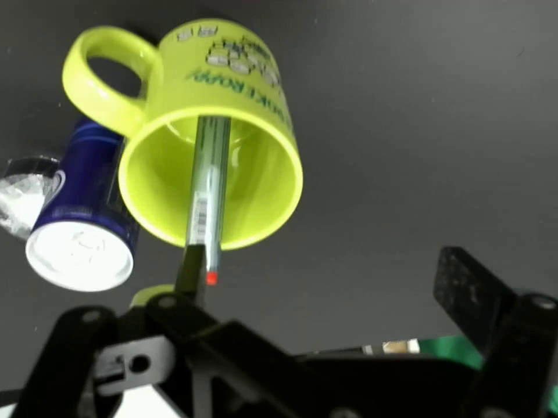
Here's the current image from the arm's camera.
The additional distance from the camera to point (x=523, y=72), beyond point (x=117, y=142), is 44 mm.
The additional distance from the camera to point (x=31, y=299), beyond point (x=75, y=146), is 163 mm.
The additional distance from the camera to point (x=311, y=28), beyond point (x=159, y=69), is 46 mm.
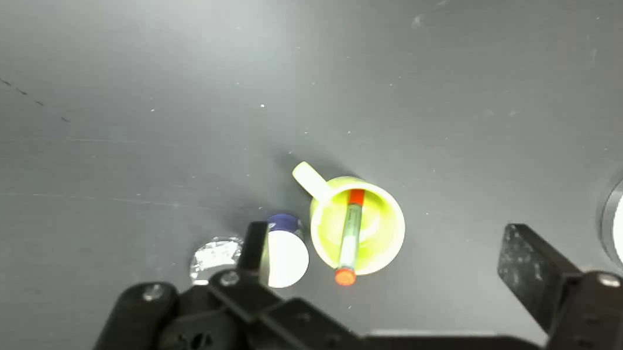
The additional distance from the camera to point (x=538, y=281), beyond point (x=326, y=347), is 51 mm.
